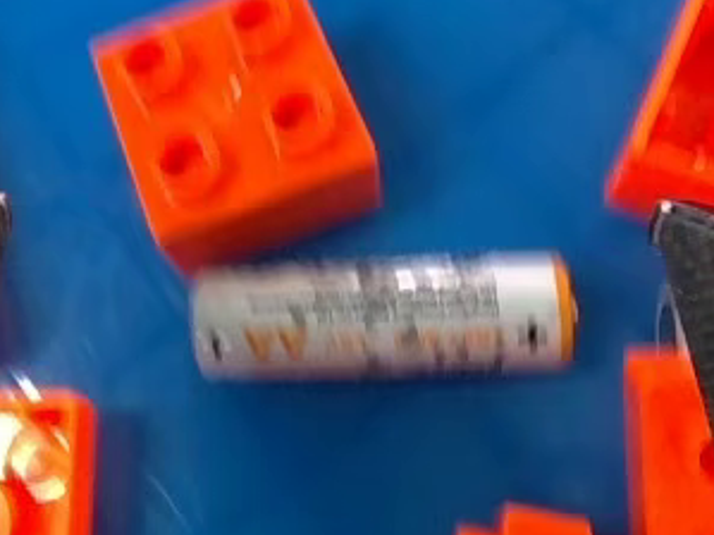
Which sits further from the lens, the spot at pixel <263, 321> or the spot at pixel <373, 46>?
Answer:
spot at pixel <373, 46>
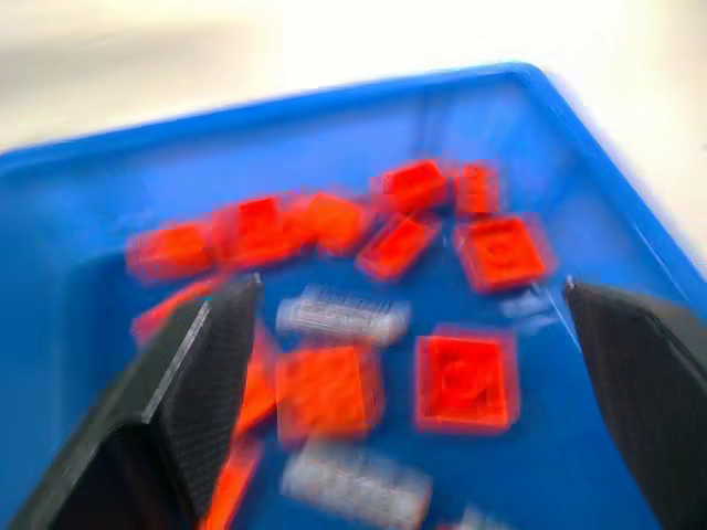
Which sits further from the lens, the spot at pixel <337, 258> or the spot at pixel <422, 502>?
Answer:
spot at pixel <337, 258>
